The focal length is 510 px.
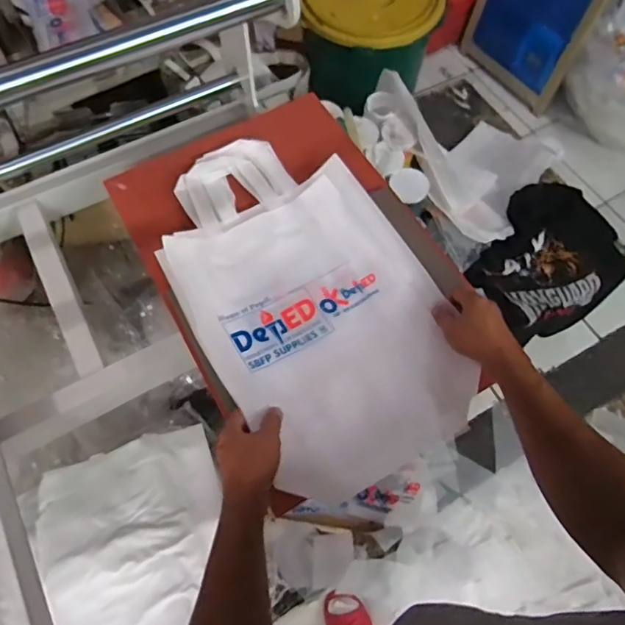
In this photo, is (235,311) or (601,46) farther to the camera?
(601,46)

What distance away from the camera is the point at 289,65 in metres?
1.676

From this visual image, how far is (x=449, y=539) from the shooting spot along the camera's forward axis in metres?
1.395

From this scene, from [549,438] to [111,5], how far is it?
3.956 feet

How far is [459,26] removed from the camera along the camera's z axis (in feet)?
7.085

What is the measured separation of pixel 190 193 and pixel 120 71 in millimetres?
460

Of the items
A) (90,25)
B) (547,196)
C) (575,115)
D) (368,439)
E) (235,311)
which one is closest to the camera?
(368,439)

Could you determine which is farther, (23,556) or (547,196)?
(547,196)

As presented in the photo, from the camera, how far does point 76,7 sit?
105.8 cm

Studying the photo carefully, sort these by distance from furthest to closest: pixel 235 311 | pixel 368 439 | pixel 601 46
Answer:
pixel 601 46
pixel 235 311
pixel 368 439

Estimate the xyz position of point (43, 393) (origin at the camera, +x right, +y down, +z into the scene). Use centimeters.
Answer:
(-59.3, 17.9, 111.4)

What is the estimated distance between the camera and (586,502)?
508mm

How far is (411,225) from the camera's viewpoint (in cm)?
76.0

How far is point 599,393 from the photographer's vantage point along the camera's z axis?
165.1cm

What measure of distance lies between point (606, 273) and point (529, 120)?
1.030 m

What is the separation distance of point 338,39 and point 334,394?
4.221 ft

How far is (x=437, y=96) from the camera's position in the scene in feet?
5.012

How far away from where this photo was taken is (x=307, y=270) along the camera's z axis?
755 mm

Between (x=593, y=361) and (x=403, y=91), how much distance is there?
41.53 inches

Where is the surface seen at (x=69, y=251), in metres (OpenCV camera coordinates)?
(-0.715, -0.181, 1.490)

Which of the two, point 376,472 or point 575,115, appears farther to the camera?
point 575,115

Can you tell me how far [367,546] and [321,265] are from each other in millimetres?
918

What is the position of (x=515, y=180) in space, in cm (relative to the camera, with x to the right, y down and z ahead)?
(55.4, -36.0, 138.1)
